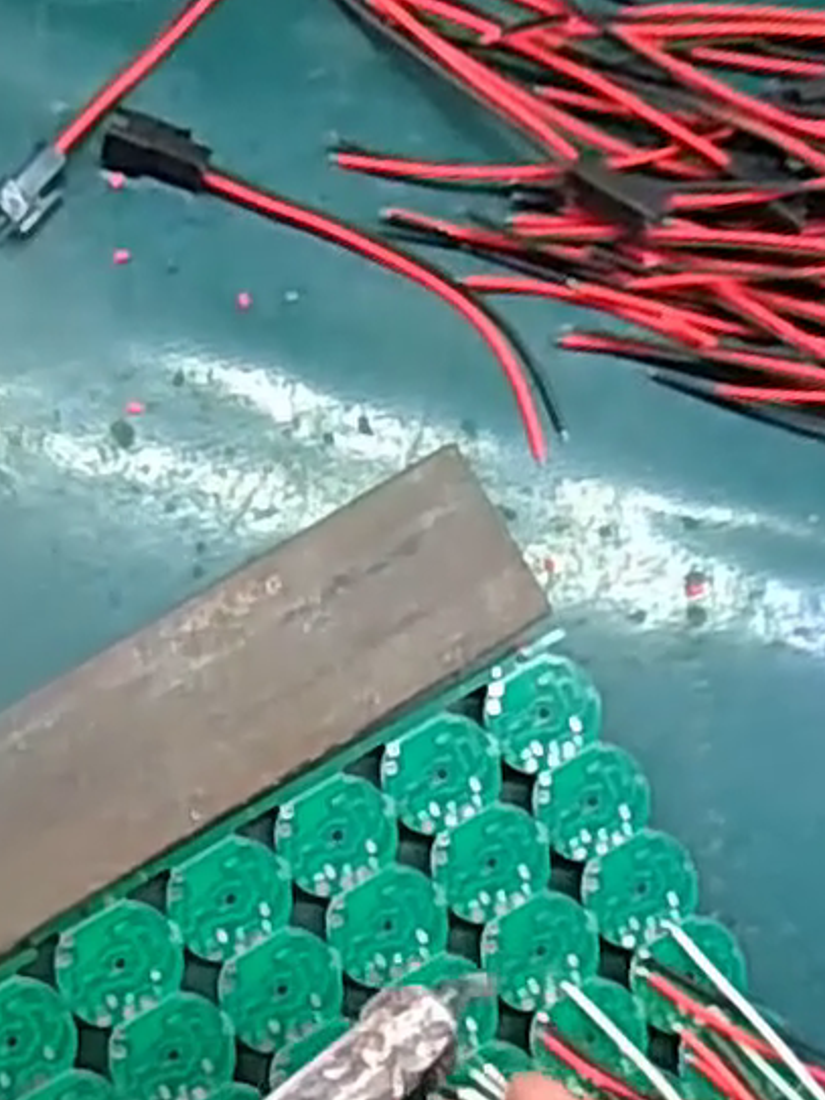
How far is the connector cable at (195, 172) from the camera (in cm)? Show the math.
Edges: (111, 120), (556, 420)
Real size ~ 9.7 cm
Size in the image = sqrt((556 - 111)**2 + (420 - 120)**2) = 537 px
Focal length ~ 1420 px
Distance = focal length * real size / size in the image = 1420 * 9.7 / 537 = 25.6 cm
